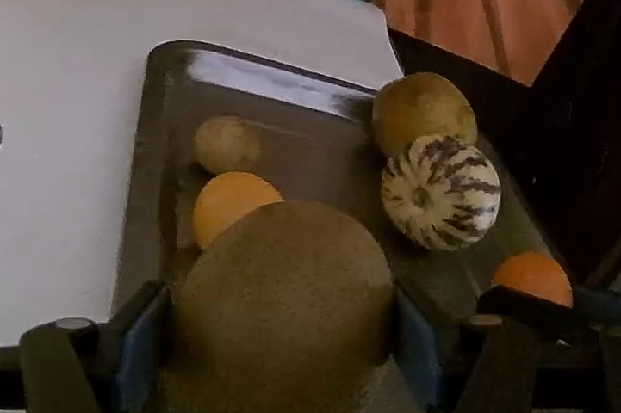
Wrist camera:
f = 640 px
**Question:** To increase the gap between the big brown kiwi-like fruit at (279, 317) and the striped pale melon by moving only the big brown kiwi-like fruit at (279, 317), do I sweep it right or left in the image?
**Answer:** left

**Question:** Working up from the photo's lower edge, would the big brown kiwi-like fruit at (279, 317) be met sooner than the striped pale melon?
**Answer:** yes

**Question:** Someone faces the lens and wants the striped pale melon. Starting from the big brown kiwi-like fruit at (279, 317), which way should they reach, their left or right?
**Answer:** left

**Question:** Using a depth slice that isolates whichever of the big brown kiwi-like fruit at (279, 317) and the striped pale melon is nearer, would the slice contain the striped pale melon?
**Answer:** no

